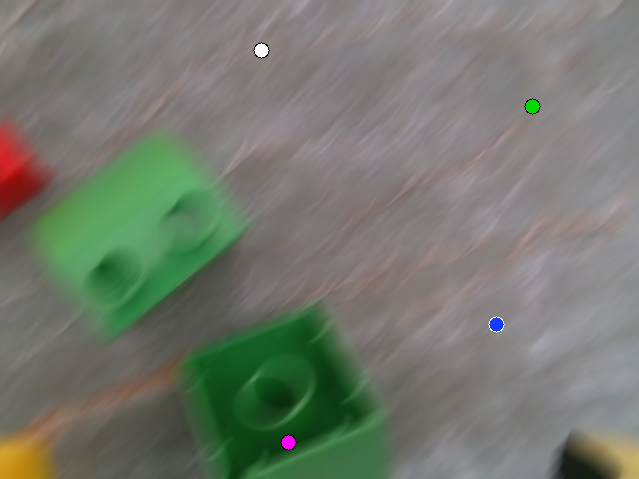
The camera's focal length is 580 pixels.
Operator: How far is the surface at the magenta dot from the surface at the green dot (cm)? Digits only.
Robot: 10.5
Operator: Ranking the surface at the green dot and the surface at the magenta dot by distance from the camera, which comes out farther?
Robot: surface at the green dot
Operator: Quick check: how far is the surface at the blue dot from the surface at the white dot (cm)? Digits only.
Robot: 8.8
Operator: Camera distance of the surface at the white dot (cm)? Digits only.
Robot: 14.0
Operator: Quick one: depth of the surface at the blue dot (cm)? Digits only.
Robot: 14.5
